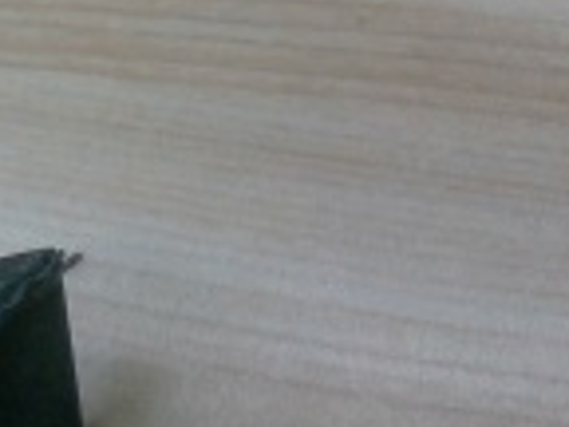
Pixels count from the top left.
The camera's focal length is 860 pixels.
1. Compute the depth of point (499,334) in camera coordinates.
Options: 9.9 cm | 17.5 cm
9.9 cm
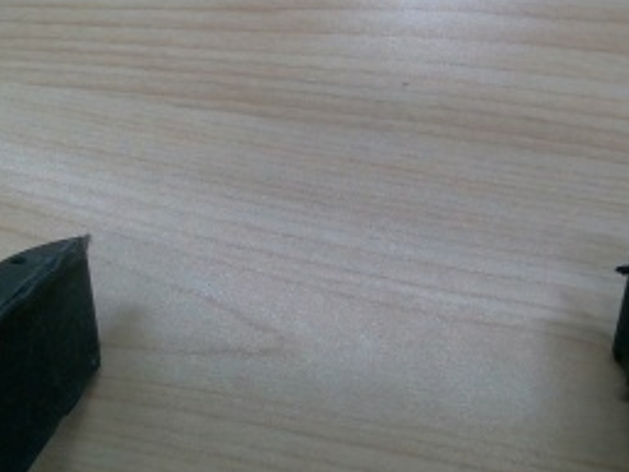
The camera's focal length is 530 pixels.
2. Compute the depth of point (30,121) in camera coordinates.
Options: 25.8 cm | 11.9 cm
11.9 cm
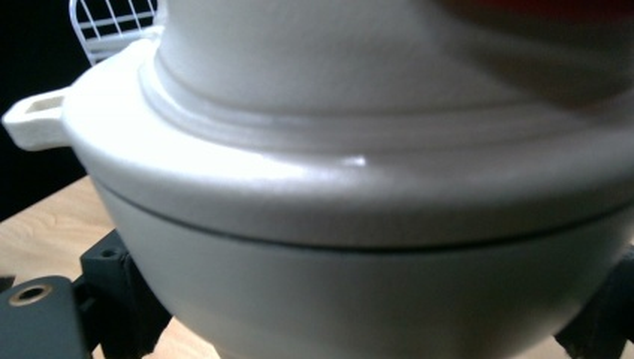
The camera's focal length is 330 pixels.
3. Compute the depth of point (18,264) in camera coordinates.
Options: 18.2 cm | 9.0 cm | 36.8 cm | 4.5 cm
36.8 cm
